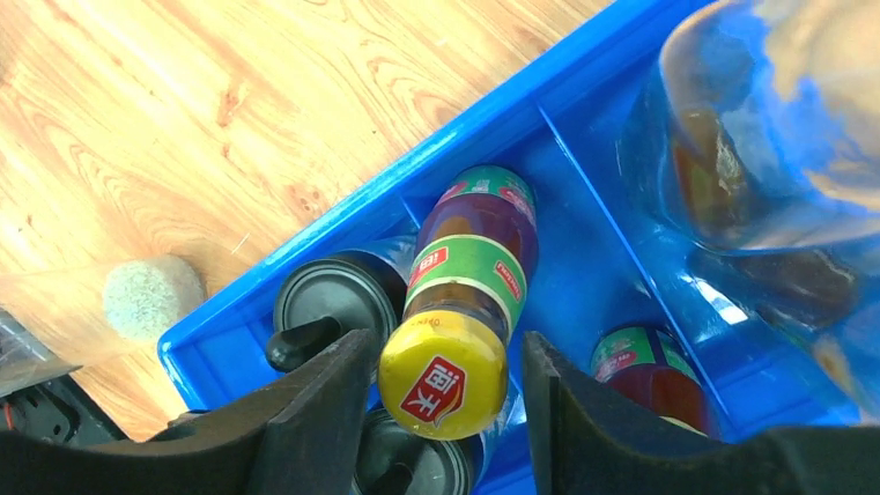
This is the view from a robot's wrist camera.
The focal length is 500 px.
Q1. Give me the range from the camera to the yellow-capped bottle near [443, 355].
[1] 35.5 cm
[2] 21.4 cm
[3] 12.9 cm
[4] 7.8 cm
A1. 3

